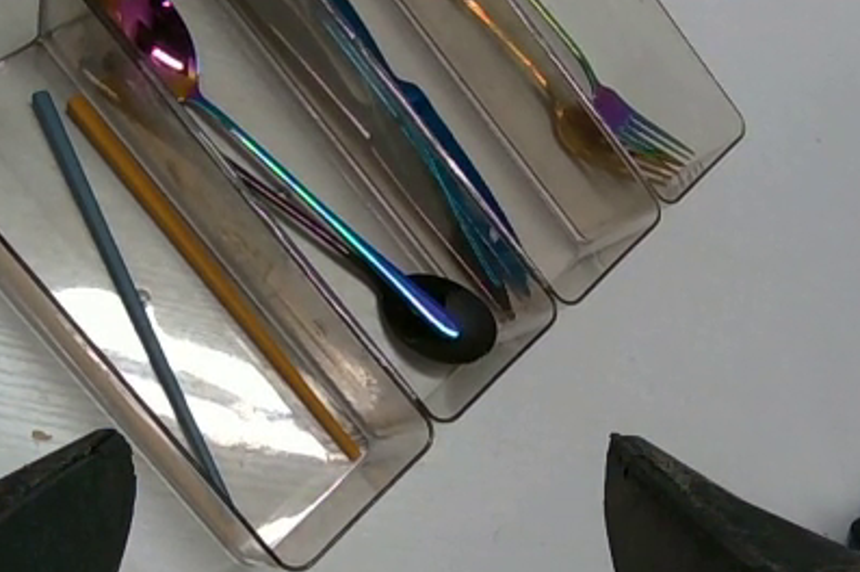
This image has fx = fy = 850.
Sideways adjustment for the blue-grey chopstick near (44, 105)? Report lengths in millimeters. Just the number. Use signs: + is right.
-136
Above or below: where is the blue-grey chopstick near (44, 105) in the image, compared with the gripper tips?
above
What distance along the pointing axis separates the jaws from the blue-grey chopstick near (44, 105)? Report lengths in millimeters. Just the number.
208
